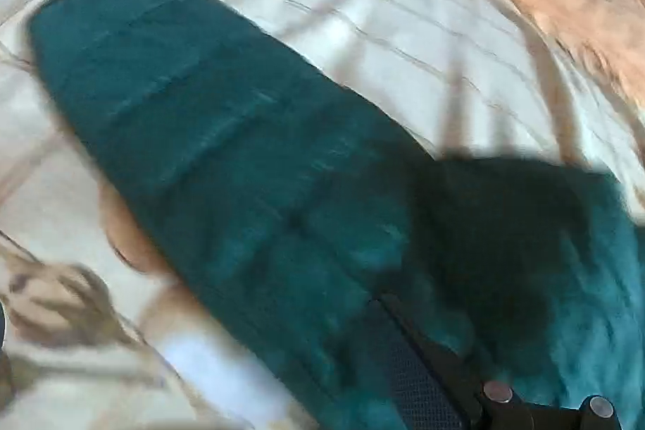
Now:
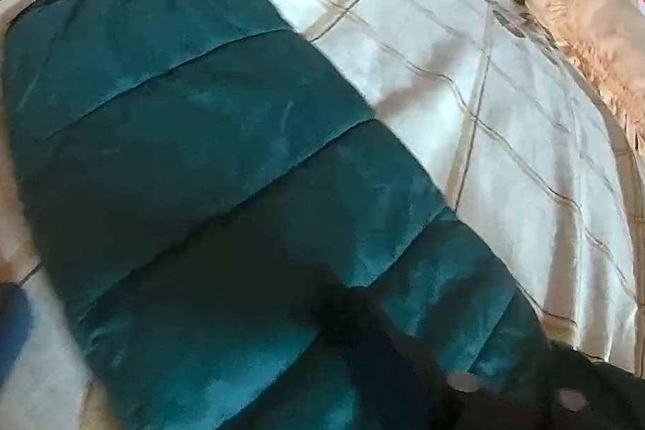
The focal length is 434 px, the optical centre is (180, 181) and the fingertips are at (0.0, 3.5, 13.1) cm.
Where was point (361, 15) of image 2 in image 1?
out of view
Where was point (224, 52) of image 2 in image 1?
[158, 12]
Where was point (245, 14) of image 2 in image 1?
out of view
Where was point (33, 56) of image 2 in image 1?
[48, 31]
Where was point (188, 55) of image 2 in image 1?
[134, 16]
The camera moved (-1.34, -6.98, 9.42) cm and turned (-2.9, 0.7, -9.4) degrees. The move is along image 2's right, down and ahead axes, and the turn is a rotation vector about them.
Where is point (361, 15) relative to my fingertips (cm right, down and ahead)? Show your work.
In image 1: out of view, so can't triangulate
Depth by eye ~ 24.2 cm
Right of the camera ~ 11.4 cm
Down from the camera ~ -10.5 cm
Offset = (right, down, depth) - fingertips = (11.4, -10.5, 24.2) - (0.0, 3.5, 13.1) = (11.4, -14.0, 11.1) cm
Would the fingertips close on that exact spot? no
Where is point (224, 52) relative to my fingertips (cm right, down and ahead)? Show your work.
In image 1: (158, 12)
Lens distortion: too large to triangulate
Depth by eye ~ 14.5 cm
Right of the camera ~ 1.5 cm
Down from the camera ~ -4.5 cm
Offset = (right, down, depth) - fingertips = (1.5, -4.5, 14.5) - (0.0, 3.5, 13.1) = (1.5, -8.0, 1.4) cm
Would the fingertips close on that exact spot? no
